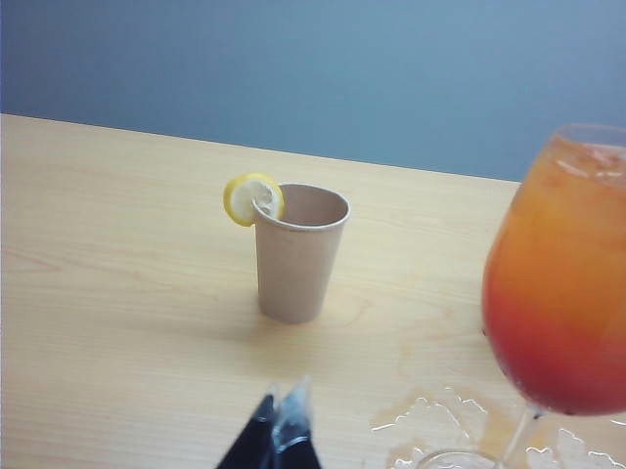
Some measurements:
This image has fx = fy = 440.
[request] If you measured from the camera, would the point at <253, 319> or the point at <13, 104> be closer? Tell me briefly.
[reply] The point at <253, 319> is closest.
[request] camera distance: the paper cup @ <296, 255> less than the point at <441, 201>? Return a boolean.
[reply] true
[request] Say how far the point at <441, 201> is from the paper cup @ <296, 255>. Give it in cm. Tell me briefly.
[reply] About 35.8 cm, straight-line.
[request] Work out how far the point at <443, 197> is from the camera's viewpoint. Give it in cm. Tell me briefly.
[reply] The camera is 63.0 cm from the point at <443, 197>.
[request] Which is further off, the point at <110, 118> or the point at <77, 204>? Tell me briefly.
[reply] The point at <110, 118>.
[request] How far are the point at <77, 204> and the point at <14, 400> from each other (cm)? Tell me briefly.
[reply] It comes to 26.6 cm.
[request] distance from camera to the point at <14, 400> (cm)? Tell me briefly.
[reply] About 26.3 cm.
